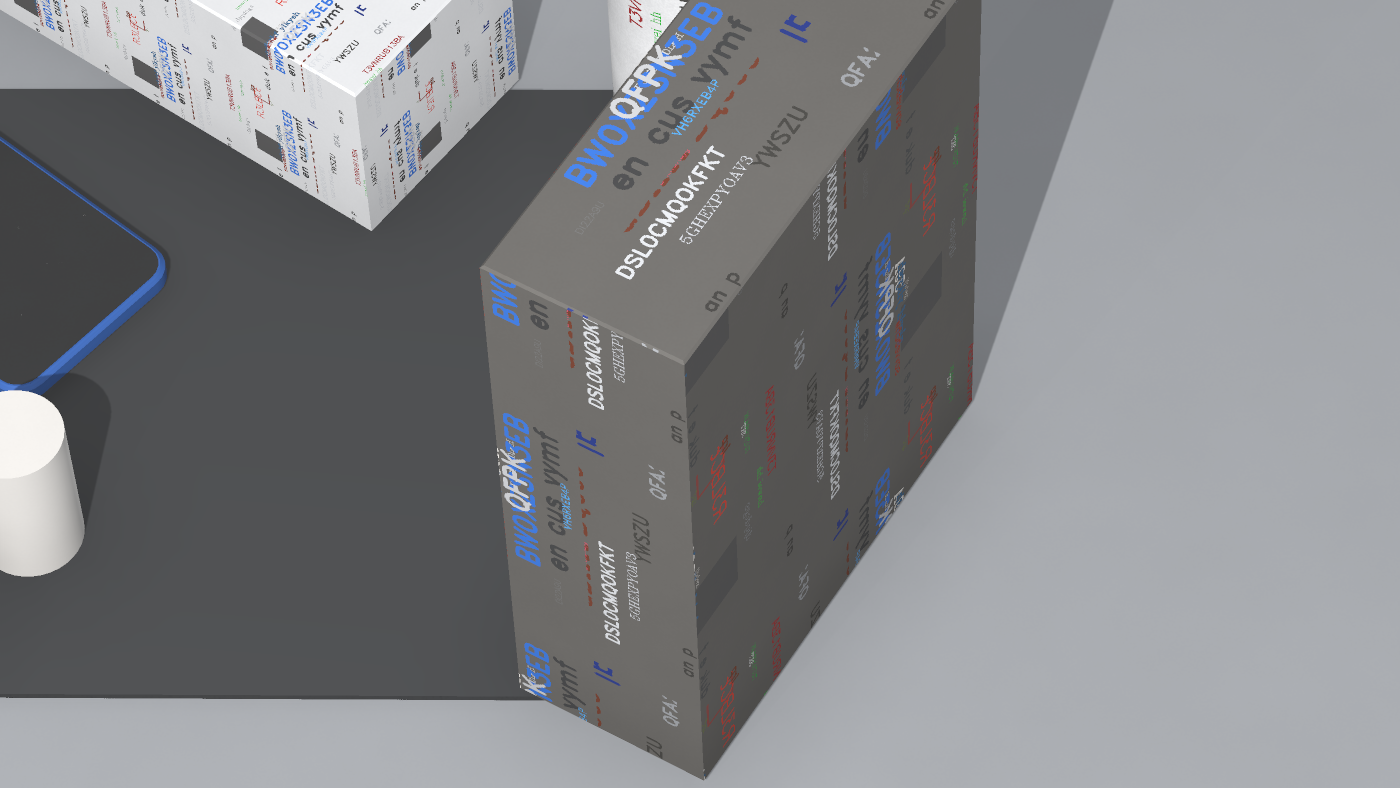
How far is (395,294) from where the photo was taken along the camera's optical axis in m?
1.763

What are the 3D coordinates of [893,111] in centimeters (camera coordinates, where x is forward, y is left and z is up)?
(154.6, -5.4, 7.9)

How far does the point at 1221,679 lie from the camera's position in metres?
1.673

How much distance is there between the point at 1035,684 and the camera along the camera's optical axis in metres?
1.673

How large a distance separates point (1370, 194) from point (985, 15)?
0.471 feet

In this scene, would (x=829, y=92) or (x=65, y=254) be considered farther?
(x=65, y=254)

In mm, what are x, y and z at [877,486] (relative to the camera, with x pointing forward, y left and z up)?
(1682, -54, -28)

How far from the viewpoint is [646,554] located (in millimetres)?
1570

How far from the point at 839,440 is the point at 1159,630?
127 millimetres

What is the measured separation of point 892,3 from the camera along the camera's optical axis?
5.091ft

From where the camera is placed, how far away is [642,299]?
149.4 cm

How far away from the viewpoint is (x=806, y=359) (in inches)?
61.83

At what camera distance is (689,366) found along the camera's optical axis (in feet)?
4.874

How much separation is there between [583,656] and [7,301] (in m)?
0.244

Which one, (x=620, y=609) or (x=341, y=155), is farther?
(x=341, y=155)

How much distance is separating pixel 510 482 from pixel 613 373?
88 mm

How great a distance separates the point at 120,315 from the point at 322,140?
0.085 meters

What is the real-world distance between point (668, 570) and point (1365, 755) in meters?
0.232

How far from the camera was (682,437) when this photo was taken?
59.46 inches

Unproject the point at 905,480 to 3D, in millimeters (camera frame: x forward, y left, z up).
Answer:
(1705, -63, -27)
